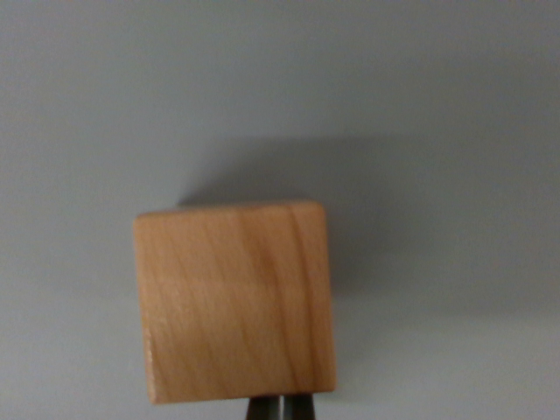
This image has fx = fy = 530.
How far into the scene is the spot at pixel (129, 284), counting from the camera? Give it in mm.
Answer:
~164mm
Camera distance of the spot at pixel (521, 59)? Give it in mm.
Answer:
~159mm
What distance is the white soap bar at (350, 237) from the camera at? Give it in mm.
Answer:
not in view
What is the distance between the spot at pixel (141, 408) and the cube at (234, 302), measured point to point? Give it in mm.
Answer:
~71mm
